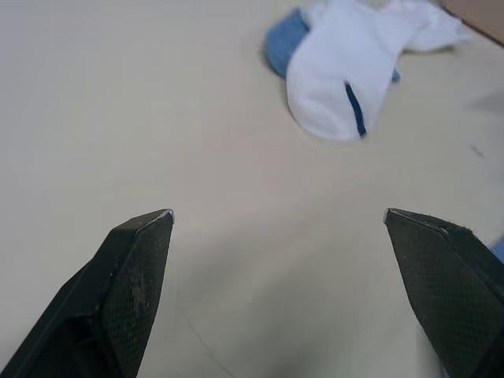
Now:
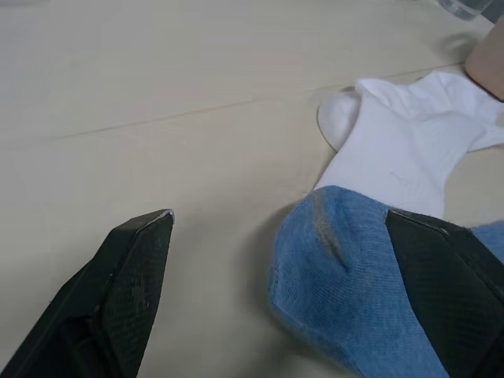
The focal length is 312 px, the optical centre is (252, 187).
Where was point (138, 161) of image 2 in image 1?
[164, 45]
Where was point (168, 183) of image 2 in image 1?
[181, 55]
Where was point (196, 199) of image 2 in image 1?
[196, 62]
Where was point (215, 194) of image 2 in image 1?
[207, 62]
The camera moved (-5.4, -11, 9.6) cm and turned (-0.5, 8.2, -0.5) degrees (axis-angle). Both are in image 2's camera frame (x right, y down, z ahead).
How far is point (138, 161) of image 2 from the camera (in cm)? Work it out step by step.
Same point in image 1: (164, 45)
Lens distortion: small
With the camera's turn undone = (164, 45) rotated by (0.5, -8.2, 0.5) degrees = (114, 33)
Shift in y = 33 - 161 = -128 px
Pixels from centre = 33 - 187 = -154 px
Depth = (focal length * move down - pixels from centre * move ahead) / shift = (312 * (-11) - (-154) * 9.6) / (-128) = (-3432 - (-1478.4)) / (-128) = -1953.6 / (-128) = 15.3 cm
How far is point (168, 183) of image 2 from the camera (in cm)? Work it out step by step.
Same point in image 1: (181, 55)
Lens distortion: small
With the camera's turn undone = (181, 55) rotated by (0.5, -8.2, 0.5) degrees = (133, 45)
Shift in y = 45 - 183 = -138 px
Pixels from centre = 45 - 187 = -142 px
Depth = (focal length * move down - pixels from centre * move ahead) / shift = (312 * (-11) - (-142) * 9.6) / (-138) = (-3432 - (-1363.2)) / (-138) = -2068.8 / (-138) = 15.0 cm
